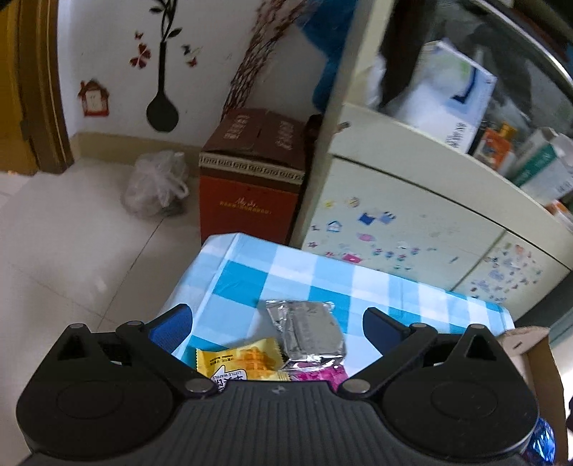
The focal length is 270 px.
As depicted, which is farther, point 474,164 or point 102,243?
point 102,243

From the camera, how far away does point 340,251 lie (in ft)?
1.18

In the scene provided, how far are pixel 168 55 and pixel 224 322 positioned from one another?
0.78 meters

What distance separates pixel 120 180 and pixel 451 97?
0.98 m

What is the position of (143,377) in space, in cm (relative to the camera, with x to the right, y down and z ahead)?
(-3.7, 3.6, 6.0)

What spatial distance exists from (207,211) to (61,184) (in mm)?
736

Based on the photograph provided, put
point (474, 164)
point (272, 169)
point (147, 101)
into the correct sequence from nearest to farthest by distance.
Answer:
point (474, 164) < point (272, 169) < point (147, 101)

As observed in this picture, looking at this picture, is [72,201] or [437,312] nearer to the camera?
[437,312]

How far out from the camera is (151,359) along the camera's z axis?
7.2cm

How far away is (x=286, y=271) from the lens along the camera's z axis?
1.123ft

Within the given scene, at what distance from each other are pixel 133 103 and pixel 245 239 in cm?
75.2

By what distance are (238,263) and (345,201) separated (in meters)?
0.15

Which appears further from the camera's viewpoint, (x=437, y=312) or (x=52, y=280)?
(x=52, y=280)

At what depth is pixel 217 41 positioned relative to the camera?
55.9cm

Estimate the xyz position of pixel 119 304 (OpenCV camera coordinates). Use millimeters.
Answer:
(-373, 137, 536)

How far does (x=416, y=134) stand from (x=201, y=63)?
67.1cm

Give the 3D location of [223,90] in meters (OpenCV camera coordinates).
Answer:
(-0.159, -0.449, 0.662)

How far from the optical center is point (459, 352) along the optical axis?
2.63 inches

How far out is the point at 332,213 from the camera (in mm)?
318

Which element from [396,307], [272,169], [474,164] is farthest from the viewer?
[272,169]

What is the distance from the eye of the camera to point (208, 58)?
598 millimetres

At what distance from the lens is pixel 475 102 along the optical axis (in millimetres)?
202

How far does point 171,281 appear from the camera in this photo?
2.000 feet
